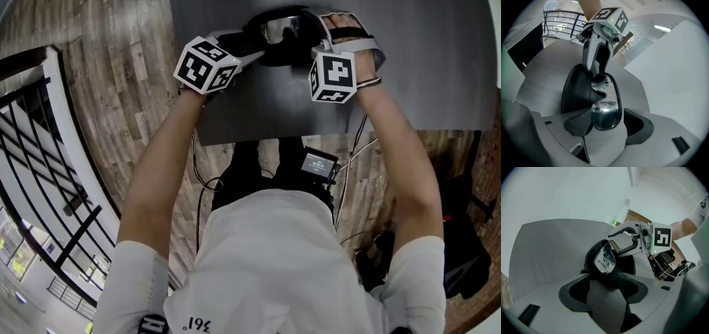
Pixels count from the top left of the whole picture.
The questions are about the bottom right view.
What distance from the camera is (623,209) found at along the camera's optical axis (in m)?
1.268

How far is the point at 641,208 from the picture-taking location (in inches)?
41.31

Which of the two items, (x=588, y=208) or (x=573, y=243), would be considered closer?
(x=573, y=243)

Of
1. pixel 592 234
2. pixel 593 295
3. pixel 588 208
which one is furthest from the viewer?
pixel 588 208

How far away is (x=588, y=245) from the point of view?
0.695 feet

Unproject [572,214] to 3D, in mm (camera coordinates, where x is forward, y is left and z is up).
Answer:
(397, 319, 353)

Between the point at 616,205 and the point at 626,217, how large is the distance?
70.9cm

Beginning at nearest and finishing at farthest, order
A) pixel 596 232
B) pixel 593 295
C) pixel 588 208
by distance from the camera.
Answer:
pixel 593 295, pixel 596 232, pixel 588 208

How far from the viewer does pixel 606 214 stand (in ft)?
2.886

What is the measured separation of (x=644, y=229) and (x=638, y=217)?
70.17 inches

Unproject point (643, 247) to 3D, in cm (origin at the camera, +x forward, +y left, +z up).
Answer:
(15.6, -13.2, 0.9)

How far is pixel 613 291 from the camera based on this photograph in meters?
0.104

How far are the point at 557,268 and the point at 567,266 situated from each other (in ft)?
0.077

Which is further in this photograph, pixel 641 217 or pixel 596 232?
pixel 641 217

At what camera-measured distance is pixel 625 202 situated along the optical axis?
1107 mm

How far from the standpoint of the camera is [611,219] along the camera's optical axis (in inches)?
45.57

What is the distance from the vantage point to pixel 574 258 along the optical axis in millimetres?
133

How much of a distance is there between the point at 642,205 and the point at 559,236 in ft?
6.242

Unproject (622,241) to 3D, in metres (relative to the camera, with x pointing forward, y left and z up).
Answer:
(0.431, -0.149, 0.078)

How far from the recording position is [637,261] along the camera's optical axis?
26.2 cm

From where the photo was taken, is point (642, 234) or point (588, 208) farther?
point (588, 208)

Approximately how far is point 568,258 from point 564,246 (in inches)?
2.15

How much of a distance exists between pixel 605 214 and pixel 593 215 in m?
0.332
